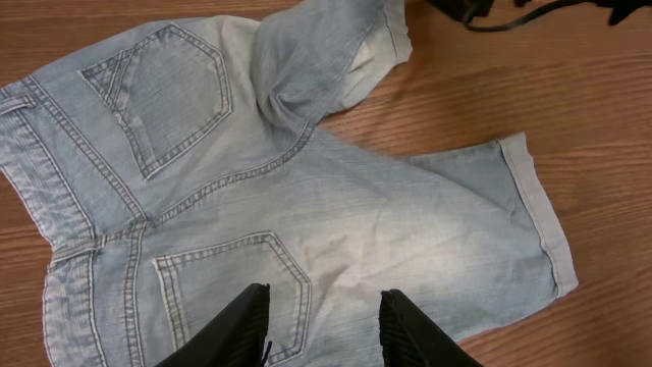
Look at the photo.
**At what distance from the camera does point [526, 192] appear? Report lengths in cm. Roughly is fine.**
40 cm

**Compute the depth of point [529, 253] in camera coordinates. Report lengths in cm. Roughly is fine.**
39 cm

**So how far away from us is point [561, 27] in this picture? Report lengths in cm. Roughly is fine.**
46 cm

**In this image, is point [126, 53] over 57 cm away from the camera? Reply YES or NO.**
NO

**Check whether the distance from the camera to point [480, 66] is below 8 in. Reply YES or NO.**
NO

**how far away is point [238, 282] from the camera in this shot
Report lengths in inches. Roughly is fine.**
13 in

